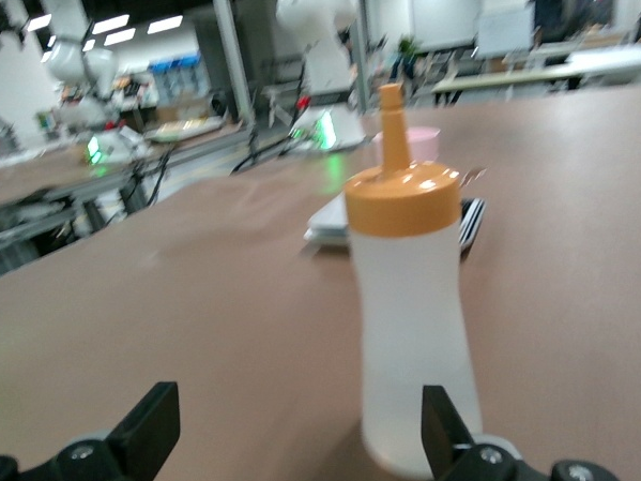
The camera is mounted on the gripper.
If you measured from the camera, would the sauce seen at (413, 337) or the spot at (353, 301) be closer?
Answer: The sauce seen at (413, 337).
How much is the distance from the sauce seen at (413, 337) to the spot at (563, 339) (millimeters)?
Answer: 178 millimeters
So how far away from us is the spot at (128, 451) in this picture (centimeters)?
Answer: 11.4 centimeters or so.
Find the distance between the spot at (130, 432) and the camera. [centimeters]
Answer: That's 11.7 centimeters.
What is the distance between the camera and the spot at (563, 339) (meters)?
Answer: Around 0.300 meters.
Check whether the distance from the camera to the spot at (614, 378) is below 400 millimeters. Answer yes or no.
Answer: yes
